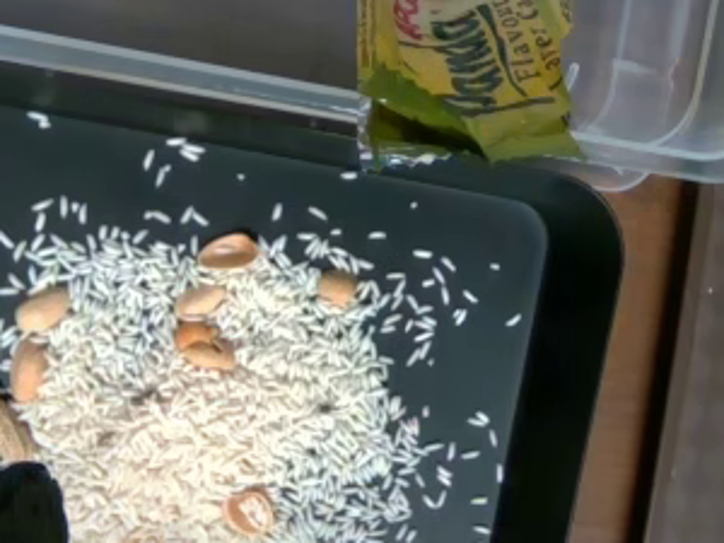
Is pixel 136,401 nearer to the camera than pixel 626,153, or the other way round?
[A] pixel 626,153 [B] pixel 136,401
A
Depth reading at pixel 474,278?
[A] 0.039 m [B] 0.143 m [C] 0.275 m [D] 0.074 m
C
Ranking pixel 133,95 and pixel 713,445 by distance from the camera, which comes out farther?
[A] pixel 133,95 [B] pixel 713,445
B
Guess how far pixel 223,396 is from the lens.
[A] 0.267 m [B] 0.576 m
A
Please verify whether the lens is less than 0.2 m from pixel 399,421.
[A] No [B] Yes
A
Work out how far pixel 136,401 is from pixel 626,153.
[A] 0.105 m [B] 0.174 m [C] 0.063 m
B
